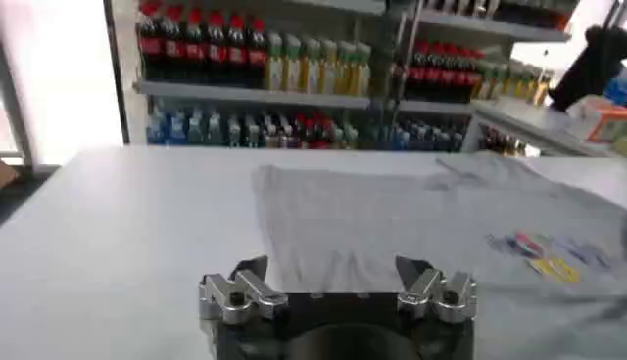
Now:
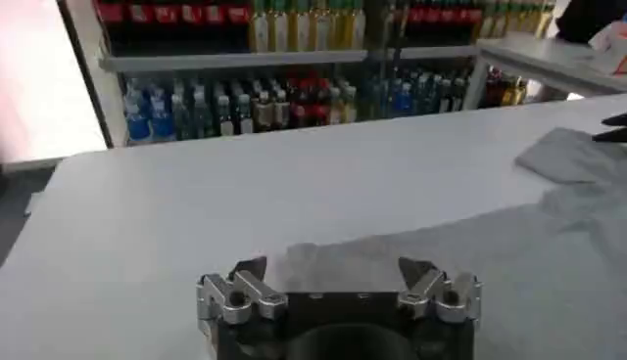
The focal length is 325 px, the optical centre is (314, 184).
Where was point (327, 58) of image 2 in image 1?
[334, 102]
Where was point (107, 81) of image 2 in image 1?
[136, 101]
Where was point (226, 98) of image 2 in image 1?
[238, 127]
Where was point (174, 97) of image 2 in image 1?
[192, 121]
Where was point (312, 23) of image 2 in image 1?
[321, 71]
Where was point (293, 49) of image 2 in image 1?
[303, 91]
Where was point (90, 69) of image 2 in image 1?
[124, 89]
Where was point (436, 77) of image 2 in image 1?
[435, 131]
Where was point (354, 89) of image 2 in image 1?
[356, 132]
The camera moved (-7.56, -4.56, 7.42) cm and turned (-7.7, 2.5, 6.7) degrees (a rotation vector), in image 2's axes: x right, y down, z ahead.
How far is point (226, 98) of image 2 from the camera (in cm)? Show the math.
Same point in image 1: (238, 127)
Lens distortion: small
With the camera's turn undone = (238, 127) rotated by (7.7, -2.5, -6.7) degrees = (211, 90)
Shift in x = 211 - 226 = -15 px
Pixels from centre = 211 - 314 = -103 px
Depth = (focal length * move right - pixels from centre * move ahead) / shift = (325 * (-7.56) - (-103) * 7.42) / (-15) = (-2457 - (-764.26)) / (-15) = -1692.74 / (-15) = 112.8 cm
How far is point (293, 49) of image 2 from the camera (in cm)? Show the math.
Same point in image 1: (303, 91)
Lens distortion: small
With the camera's turn undone = (303, 91) rotated by (7.7, -2.5, -6.7) degrees = (274, 44)
Shift in x = 274 - 293 = -19 px
Pixels from centre = 274 - 314 = -40 px
Depth = (focal length * move right - pixels from centre * move ahead) / shift = (325 * (-7.56) - (-40) * 7.42) / (-19) = (-2457 - (-296.8)) / (-19) = -2160.2 / (-19) = 113.7 cm
